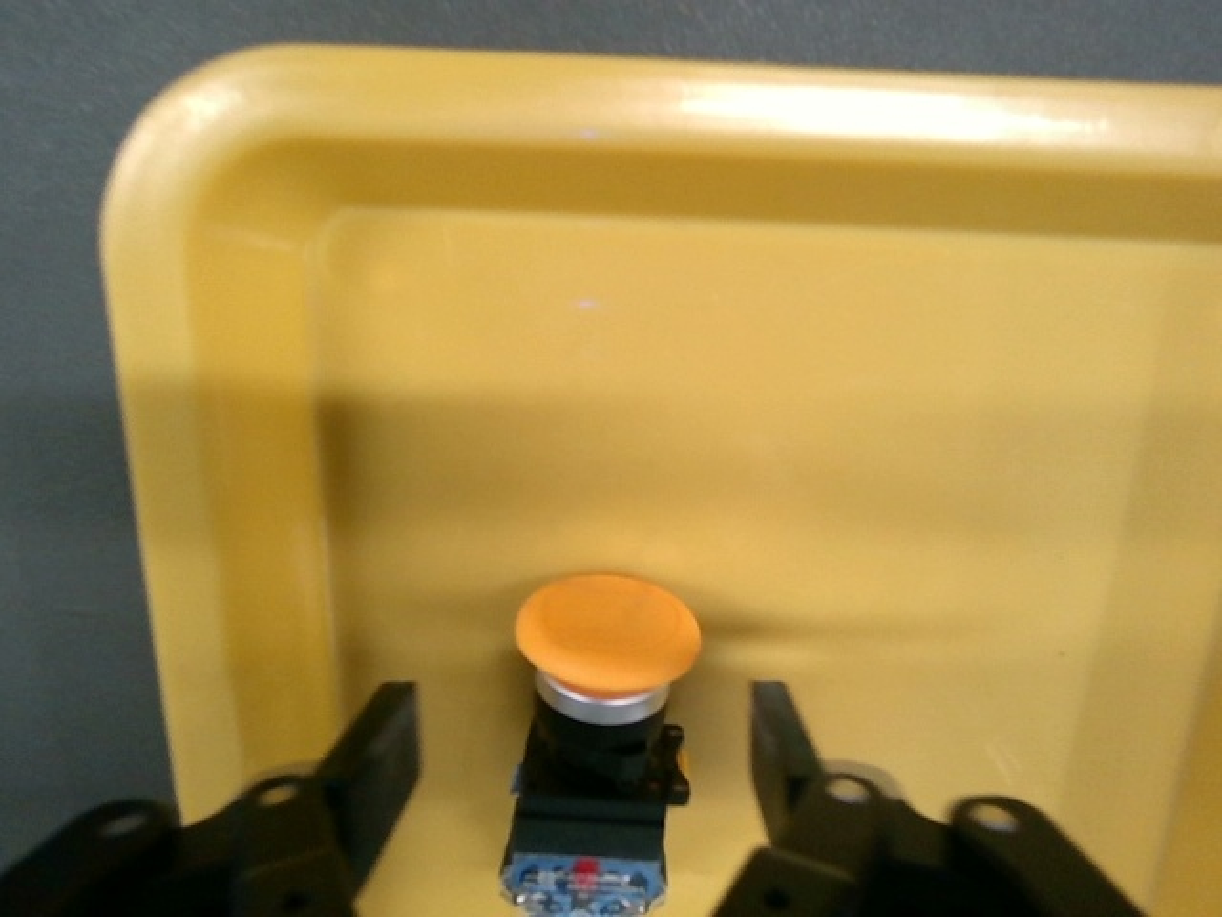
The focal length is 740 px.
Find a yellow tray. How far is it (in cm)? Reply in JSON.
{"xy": [228, 381], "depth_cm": 13.8}
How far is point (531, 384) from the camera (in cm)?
16.4
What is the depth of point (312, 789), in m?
0.11
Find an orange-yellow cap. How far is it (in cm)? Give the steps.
Pixel: (608, 629)
Endpoints: (514, 636), (699, 636)
Span in pixels = 699 - 514 = 185 px
True span ~ 3.8 cm
Distance = focal length * true span / span in pixels = 740 * 3.8 / 185 = 15.2 cm
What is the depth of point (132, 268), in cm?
12.5
